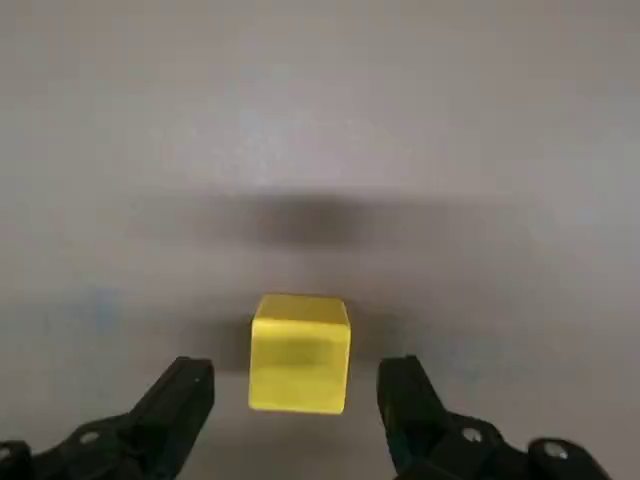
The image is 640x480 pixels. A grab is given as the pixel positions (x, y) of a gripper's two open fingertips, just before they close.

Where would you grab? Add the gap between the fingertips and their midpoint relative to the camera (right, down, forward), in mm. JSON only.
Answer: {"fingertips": [[238, 341], [362, 347]], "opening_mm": 71, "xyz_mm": [-13, 58, 223]}

